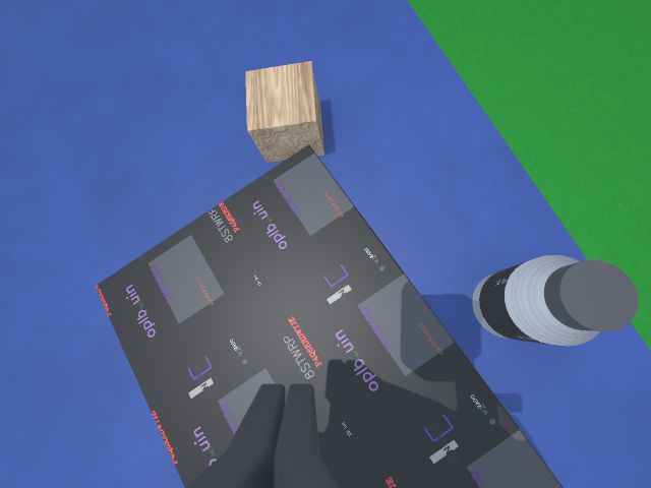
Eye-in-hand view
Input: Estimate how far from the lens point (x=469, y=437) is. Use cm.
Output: About 12.9 cm.
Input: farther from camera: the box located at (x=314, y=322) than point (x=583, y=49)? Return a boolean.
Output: false
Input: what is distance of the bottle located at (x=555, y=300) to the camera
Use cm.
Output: It's 14.4 cm away.
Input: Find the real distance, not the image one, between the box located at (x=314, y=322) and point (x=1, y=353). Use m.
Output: roughly 0.288 m
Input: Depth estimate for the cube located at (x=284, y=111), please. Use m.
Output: It's 0.228 m away.
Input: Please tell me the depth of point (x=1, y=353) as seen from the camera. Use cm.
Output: Depth: 26.5 cm.
